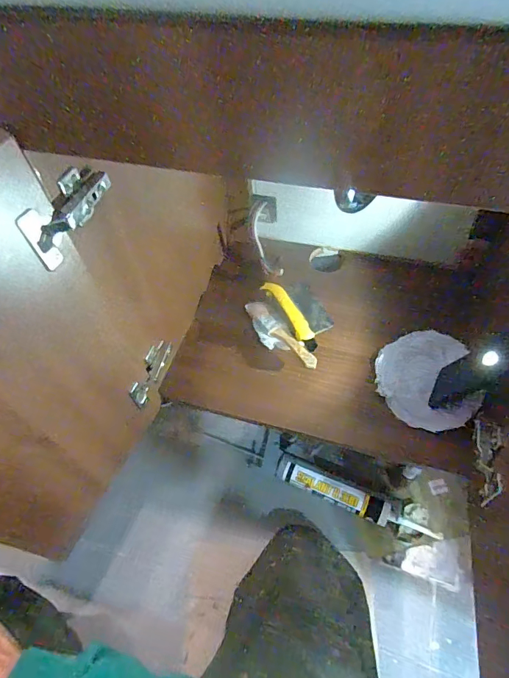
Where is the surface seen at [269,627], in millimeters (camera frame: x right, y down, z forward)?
(19, 372, 531)

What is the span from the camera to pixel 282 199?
836 millimetres

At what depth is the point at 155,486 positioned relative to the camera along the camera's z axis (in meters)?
0.823

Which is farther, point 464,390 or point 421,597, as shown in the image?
point 421,597

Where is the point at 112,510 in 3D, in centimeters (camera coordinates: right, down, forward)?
(-27.2, 32.8, 78.7)

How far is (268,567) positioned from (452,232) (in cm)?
60.0

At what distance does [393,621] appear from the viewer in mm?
691

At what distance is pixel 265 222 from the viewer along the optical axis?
34.20 inches

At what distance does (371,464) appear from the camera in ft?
2.551

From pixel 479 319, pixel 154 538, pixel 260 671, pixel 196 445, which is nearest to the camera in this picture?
pixel 260 671

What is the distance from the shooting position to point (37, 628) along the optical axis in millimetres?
581

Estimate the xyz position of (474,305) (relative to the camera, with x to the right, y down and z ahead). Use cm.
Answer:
(33.3, -5.1, 62.3)

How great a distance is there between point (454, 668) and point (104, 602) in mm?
587

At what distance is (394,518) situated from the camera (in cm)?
75.5

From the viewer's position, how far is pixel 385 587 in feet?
2.349

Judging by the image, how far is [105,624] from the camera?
701 mm

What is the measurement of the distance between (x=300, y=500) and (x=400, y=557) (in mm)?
198

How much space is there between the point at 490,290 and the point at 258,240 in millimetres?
439

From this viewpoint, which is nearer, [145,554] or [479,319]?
[479,319]

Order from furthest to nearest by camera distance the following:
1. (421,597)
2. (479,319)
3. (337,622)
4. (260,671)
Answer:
(421,597) → (479,319) → (337,622) → (260,671)

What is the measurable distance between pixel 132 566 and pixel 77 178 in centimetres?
67.3

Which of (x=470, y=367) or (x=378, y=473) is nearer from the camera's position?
(x=470, y=367)

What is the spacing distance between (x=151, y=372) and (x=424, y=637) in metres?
0.625
